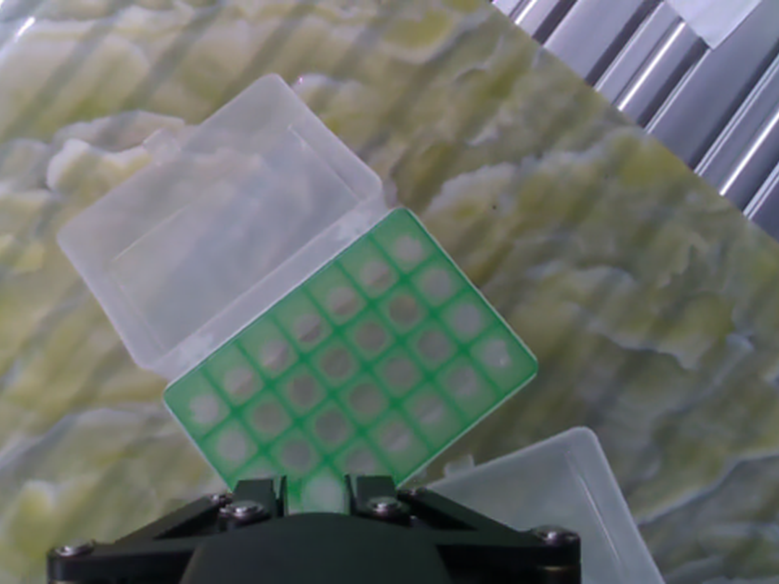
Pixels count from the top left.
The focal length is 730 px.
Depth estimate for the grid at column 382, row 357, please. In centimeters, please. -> The depth of the grid at column 382, row 357 is 28.5 centimeters.
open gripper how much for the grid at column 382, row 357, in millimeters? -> Measured across, the grid at column 382, row 357 comes to 84 millimeters.
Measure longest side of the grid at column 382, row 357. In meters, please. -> The object referred to as the grid at column 382, row 357 is roughly 0.121 meters long.
